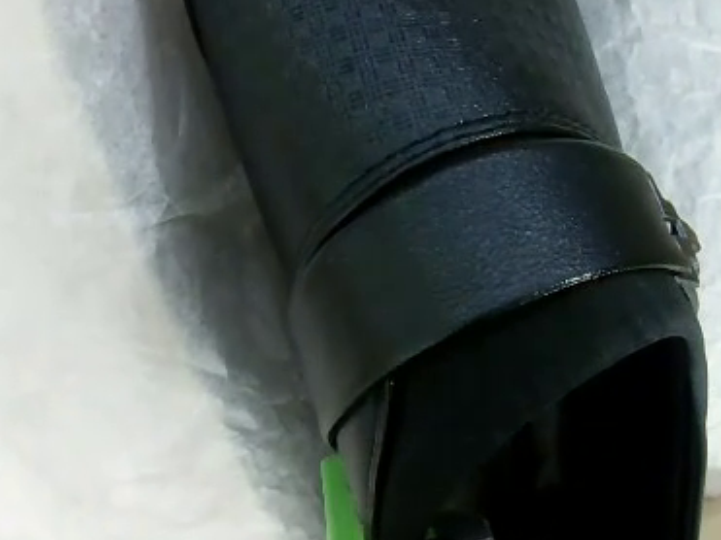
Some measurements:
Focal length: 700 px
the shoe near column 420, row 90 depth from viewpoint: 0.10 meters
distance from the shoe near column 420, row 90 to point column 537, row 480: 0.07 meters
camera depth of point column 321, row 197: 0.11 meters
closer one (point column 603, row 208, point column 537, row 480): Point column 603, row 208
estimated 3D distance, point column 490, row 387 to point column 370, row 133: 0.04 meters
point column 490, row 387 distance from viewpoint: 0.09 meters
